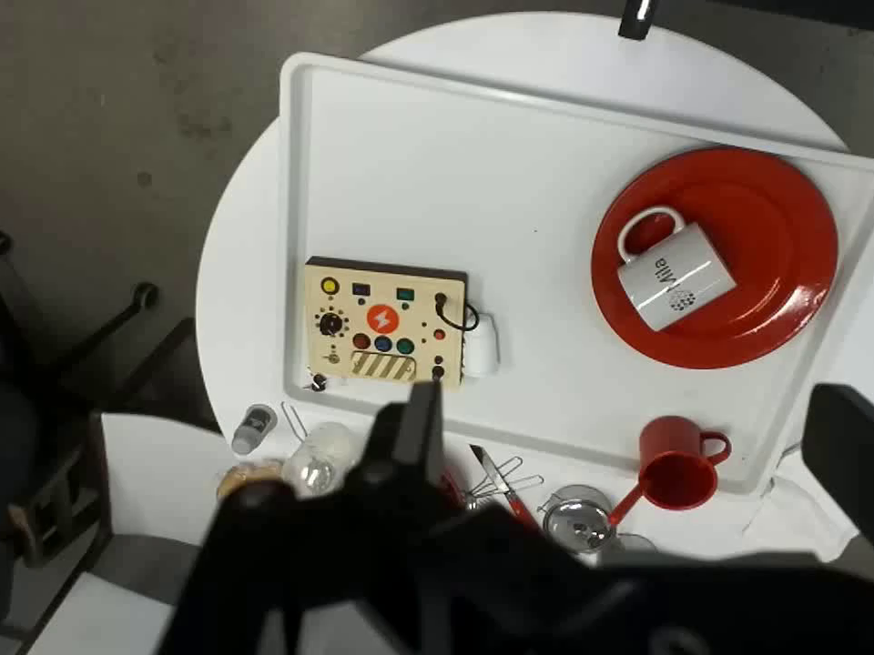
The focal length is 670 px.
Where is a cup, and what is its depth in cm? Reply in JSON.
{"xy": [674, 278], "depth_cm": 68.7}
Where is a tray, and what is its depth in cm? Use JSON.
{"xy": [460, 176], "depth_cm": 75.4}
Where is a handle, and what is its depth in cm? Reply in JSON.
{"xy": [662, 207], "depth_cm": 71.2}
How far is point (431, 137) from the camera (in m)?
0.739
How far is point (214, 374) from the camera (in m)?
0.951
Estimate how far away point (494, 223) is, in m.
0.772
